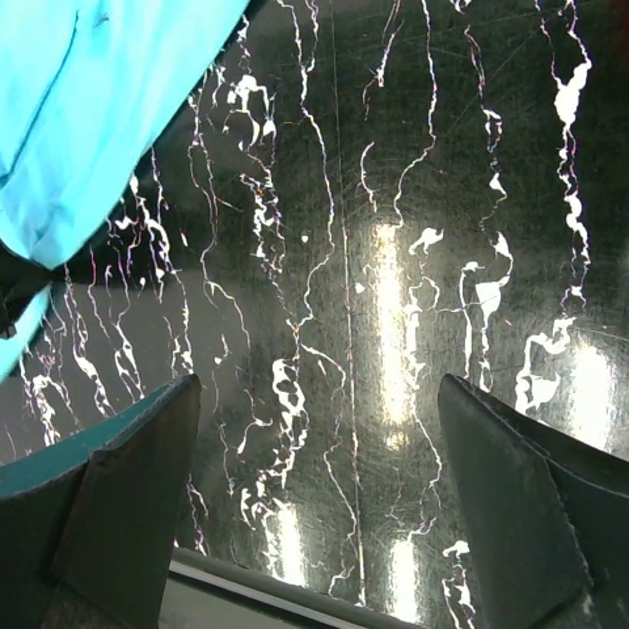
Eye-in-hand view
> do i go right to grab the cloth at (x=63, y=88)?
no
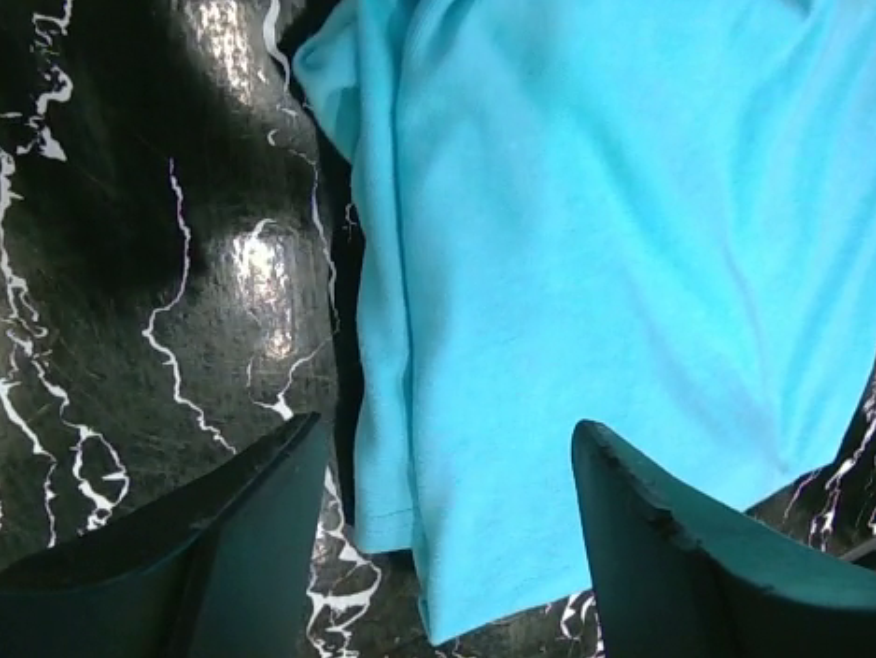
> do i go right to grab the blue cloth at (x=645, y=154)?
yes
